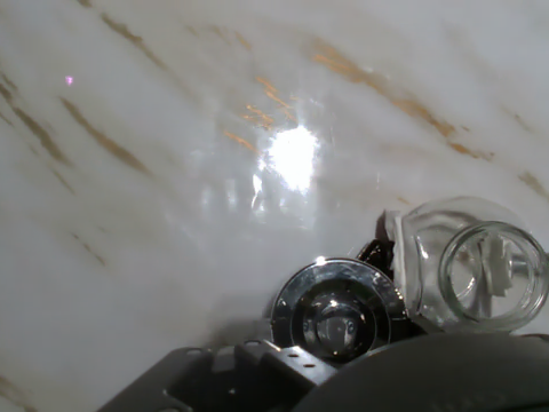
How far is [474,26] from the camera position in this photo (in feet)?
1.076

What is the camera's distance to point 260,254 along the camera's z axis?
0.318 meters

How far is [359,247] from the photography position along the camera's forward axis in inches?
12.59

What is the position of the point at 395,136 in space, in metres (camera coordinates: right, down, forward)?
(0.074, -0.043, 0.324)

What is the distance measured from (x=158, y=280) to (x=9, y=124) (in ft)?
0.446

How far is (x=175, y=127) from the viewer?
1.054 ft

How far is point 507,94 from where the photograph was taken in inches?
12.85

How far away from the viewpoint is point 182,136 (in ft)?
1.053

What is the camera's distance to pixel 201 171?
320 mm

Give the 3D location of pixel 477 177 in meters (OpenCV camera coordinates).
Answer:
(0.124, -0.017, 0.323)

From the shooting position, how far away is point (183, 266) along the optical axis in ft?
1.038

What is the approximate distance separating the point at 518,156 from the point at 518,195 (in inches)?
0.94

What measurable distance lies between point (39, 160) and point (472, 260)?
274mm

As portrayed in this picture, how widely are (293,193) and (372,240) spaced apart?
55 mm

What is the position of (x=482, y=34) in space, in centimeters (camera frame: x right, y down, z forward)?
(12.8, -10.6, 32.8)

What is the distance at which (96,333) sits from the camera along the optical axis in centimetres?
31.3

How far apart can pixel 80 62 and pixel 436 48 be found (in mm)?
222

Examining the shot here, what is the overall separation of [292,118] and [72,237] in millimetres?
155
